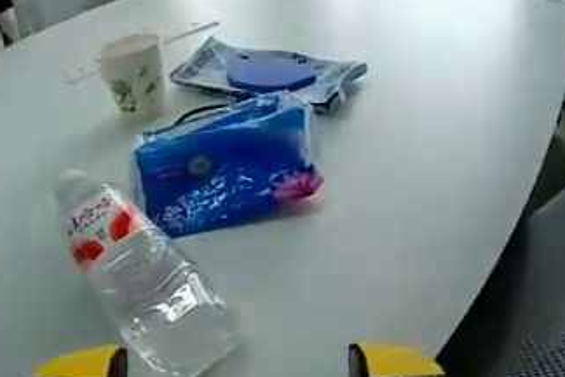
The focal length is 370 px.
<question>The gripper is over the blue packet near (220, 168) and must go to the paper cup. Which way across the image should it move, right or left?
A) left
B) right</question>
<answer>A</answer>
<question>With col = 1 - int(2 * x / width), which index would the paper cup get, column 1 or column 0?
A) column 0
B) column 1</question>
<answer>B</answer>
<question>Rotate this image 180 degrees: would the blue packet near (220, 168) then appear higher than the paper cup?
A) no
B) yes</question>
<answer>B</answer>
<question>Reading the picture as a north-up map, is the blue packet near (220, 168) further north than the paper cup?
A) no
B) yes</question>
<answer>A</answer>
